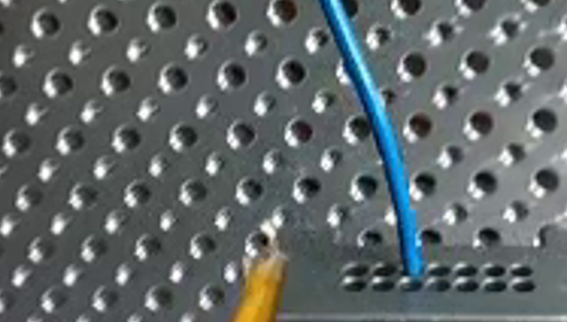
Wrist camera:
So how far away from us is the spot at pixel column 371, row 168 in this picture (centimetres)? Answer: 30.1 centimetres.
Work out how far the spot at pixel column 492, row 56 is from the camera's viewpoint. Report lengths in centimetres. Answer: 27.7 centimetres.
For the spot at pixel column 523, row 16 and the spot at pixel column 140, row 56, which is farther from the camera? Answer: The spot at pixel column 140, row 56.
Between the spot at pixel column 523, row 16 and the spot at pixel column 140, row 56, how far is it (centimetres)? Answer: 12.6 centimetres.
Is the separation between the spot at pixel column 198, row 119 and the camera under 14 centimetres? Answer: No.
